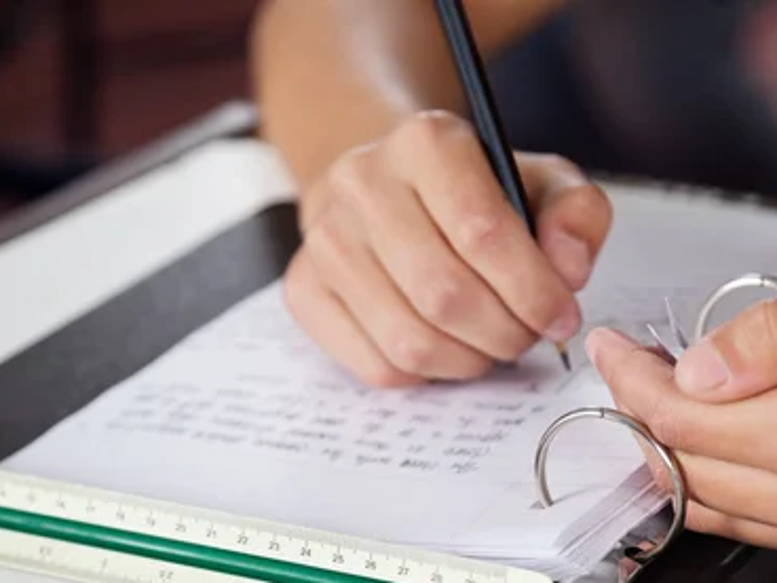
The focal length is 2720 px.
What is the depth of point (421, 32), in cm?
115.8
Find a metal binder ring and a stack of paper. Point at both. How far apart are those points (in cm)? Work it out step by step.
Metal binder ring: at (642, 436), depth ≈ 83.9 cm
Stack of paper: at (431, 436), depth ≈ 90.9 cm
Gap in the image plane ≈ 6.6 cm
Depth gap = 90.9 − 83.9 = 7.0 cm
Total distance = √(gap in the image plane² + depth gap²) = √(6.6² + 7.0²) = 9.6 cm
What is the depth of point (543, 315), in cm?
92.2
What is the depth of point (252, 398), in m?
0.952
